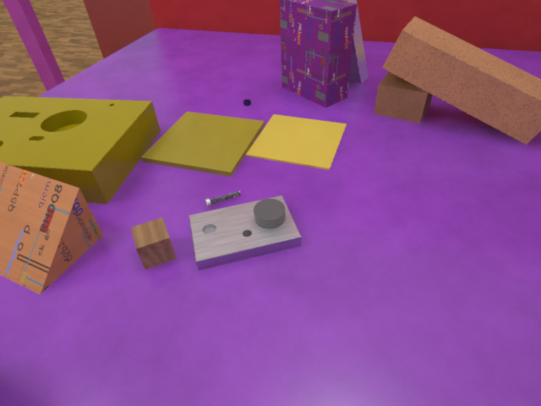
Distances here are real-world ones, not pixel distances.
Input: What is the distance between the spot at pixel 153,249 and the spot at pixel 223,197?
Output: around 9 centimetres
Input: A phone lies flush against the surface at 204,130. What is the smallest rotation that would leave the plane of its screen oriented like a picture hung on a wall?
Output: around 90 deg
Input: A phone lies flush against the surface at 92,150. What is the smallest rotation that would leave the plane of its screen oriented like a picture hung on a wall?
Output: around 90 deg
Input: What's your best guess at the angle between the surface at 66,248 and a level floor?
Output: around 90 deg
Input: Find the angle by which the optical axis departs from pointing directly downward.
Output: around 48 deg
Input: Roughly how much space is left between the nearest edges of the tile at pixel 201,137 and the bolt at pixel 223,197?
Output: around 3 centimetres
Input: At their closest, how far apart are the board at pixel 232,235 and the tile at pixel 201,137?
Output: around 6 centimetres
